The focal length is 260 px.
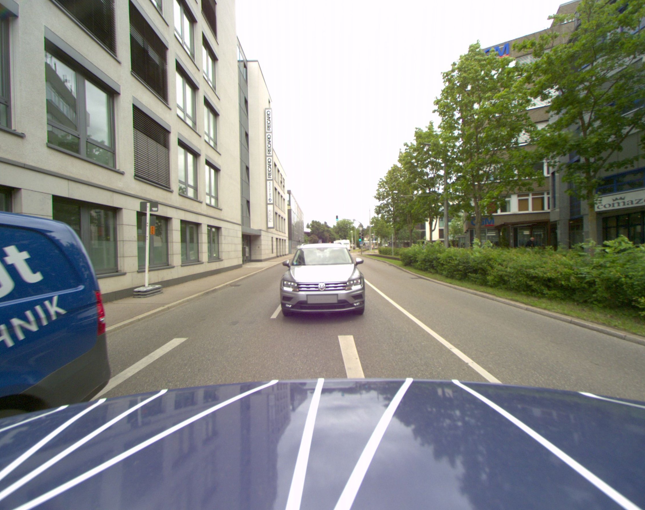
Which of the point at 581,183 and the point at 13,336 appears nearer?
the point at 13,336

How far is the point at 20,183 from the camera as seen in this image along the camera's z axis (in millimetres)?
5269

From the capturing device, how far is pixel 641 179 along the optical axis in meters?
12.7

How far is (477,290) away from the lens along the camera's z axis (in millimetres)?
8945

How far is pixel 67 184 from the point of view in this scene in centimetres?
624

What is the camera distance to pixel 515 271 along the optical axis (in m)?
7.31

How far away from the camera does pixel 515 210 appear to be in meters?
25.8

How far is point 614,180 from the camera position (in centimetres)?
1371

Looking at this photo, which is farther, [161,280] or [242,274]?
[242,274]

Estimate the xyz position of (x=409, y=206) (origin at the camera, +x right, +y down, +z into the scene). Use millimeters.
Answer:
(10611, -5897, 31800)

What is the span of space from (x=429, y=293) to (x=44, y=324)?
31.3 feet

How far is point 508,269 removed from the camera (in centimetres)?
796

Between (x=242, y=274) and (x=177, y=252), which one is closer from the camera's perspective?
(x=177, y=252)

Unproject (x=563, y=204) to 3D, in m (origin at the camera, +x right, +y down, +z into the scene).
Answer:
(17.00, -3.54, 18.43)

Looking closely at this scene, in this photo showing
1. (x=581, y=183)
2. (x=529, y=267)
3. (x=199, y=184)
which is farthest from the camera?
(x=199, y=184)

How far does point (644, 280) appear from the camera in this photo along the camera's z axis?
4.57 meters

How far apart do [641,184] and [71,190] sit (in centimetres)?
2257

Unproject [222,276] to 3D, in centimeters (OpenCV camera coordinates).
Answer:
(-576, 121, 1503)

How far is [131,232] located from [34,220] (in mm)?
2828

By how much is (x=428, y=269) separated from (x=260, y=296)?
9.00 m

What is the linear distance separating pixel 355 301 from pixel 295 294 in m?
1.17

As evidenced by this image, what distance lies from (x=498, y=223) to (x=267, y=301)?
26933mm

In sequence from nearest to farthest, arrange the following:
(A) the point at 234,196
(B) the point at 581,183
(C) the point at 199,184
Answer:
(B) the point at 581,183 → (C) the point at 199,184 → (A) the point at 234,196
